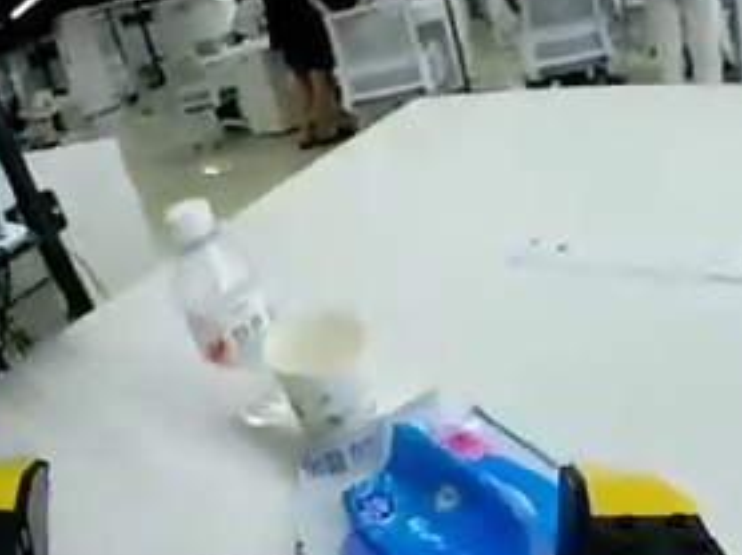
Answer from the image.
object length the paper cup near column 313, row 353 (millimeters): 84
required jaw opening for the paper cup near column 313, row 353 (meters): 0.049
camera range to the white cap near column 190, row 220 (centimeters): 37.2
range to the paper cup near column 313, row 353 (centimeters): 35.8
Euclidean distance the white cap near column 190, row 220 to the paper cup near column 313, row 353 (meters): 0.120
